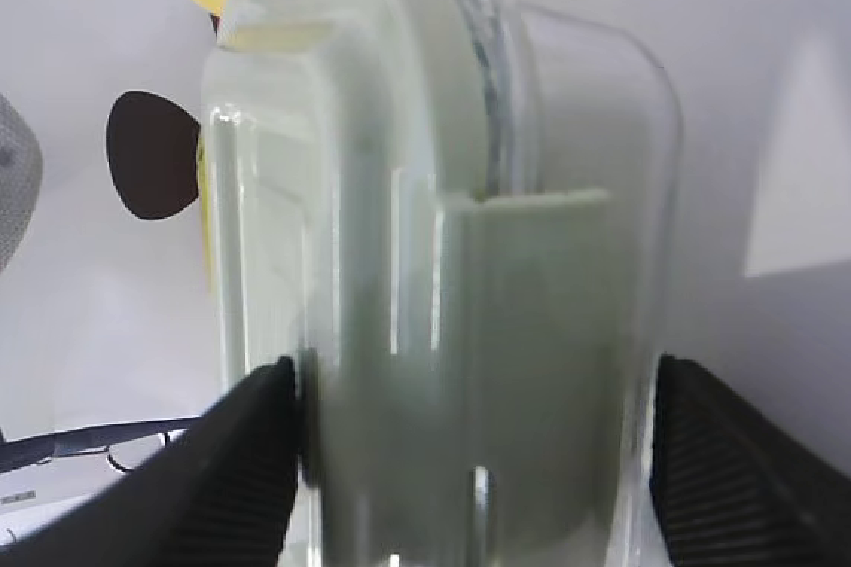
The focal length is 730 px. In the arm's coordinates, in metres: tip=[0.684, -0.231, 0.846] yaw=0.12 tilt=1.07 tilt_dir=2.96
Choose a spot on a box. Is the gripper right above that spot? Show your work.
Box: pixel (445, 296)
Going straight down, the gripper lands at: (472, 407)
Offset right in the picture ≈ 0.027 m (measured parallel to the ground, though from here the point appears left of the landing spot)
Offset up in the picture ≈ 0.026 m
Picture right, in the arm's axes = (cos(yaw), sin(yaw)) = (cos(0.12), sin(0.12)) = (0.993, 0.120)
Picture up, in the arm's axes = (-sin(yaw), cos(yaw)) = (-0.120, 0.993)
Move = offset right × picture right + offset up × picture up = 0.027 × (0.993, 0.120) + 0.026 × (-0.120, 0.993) = (0.024, 0.029) m
Target = tip + move = (0.684, -0.231) + (0.024, 0.029) = (0.708, -0.202) m
Distance to move = √(0.024² + 0.029²) = 0.038 m
Lined up (within 0.02 m)? 0.038 ≥ 0.02, so no
